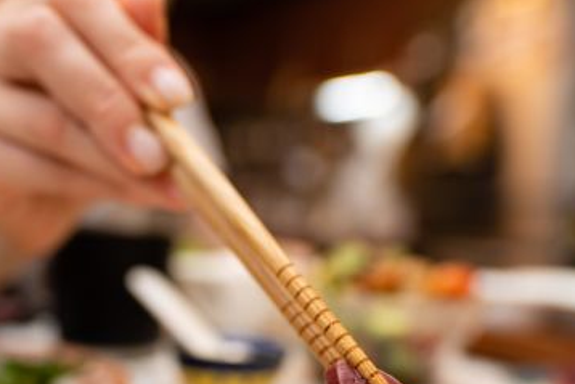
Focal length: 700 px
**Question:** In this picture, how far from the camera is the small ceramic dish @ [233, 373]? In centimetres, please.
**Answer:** 30.1

